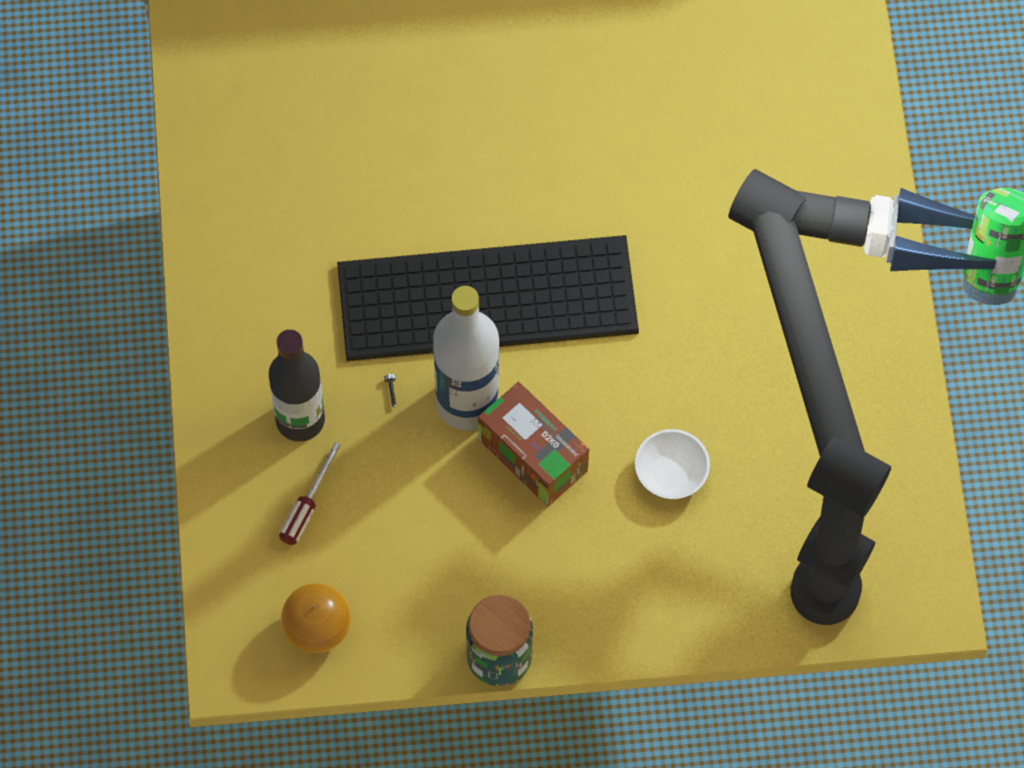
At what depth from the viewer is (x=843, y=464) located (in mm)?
3521

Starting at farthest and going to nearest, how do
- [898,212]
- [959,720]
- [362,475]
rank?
[959,720]
[362,475]
[898,212]

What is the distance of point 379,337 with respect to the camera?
13.345ft

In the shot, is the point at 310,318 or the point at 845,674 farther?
the point at 845,674

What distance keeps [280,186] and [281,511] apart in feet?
1.42

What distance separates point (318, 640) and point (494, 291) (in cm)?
50.7

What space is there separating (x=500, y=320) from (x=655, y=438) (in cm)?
24.4

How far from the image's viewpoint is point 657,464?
13.183 feet

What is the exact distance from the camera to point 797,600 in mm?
3922

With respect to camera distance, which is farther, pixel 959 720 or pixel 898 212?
pixel 959 720

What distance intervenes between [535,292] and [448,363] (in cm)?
26.1

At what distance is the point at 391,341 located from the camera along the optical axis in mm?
4066

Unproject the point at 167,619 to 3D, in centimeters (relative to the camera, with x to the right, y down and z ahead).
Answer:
(-48.4, 33.1, 470.9)

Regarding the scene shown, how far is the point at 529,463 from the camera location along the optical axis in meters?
3.94

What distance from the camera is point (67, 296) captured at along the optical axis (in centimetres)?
490.4

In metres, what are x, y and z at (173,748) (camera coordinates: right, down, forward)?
(-0.468, 0.504, 4.635)

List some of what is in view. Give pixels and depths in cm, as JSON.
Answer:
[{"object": "jar", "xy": [499, 640], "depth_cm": 380.8}, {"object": "bottle", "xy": [465, 362], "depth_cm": 386.0}]

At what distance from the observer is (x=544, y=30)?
4255 millimetres
